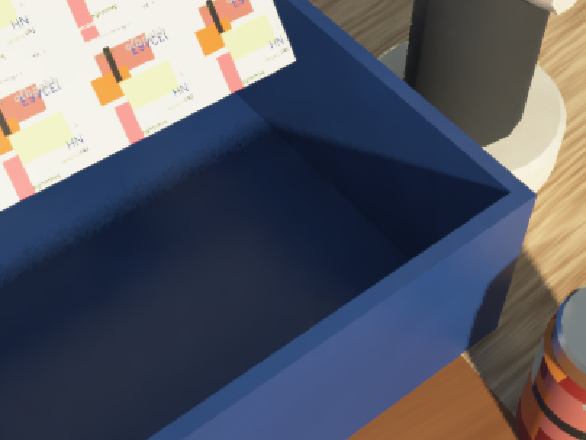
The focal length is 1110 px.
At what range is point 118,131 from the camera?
52.9 cm

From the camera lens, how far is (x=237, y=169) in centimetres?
68.3

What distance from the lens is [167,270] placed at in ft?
2.089

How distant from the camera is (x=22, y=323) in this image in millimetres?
614

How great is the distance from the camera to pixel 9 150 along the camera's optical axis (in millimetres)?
503

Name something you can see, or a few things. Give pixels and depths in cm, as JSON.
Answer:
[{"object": "box", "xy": [21, 12], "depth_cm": 50.2}]

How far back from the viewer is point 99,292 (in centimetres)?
62.7

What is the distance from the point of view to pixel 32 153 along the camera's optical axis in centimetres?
50.9

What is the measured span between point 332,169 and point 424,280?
6.84 inches

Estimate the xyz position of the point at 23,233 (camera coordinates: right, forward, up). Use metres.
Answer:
(-0.159, 0.651, -0.008)

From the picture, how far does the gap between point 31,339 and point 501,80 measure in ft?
0.967

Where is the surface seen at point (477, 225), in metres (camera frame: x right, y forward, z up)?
(0.085, 0.514, -0.003)

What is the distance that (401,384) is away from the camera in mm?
577
